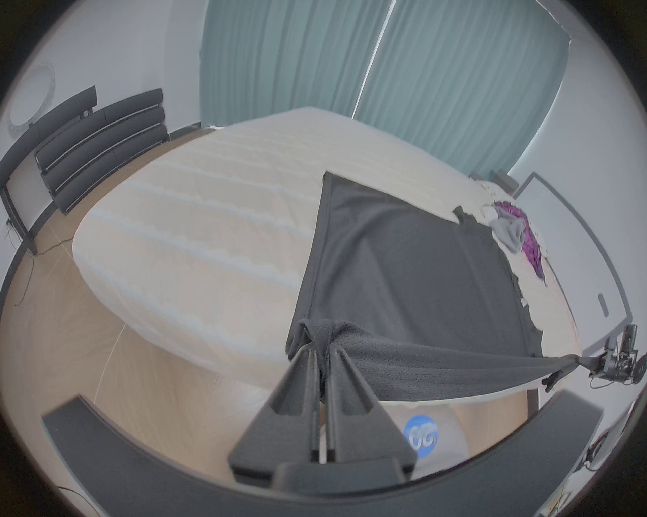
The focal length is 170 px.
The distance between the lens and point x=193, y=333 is 140 millimeters.
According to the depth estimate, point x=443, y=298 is 209 millimeters from the camera.
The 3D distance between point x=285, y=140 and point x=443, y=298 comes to 529 millimeters.
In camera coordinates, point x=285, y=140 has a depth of 436 millimeters.
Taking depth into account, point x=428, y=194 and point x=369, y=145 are 328 millimeters apart.
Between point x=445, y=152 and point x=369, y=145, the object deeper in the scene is point x=445, y=152.
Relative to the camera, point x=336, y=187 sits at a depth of 308 millimeters.
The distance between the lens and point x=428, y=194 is 466 millimeters.
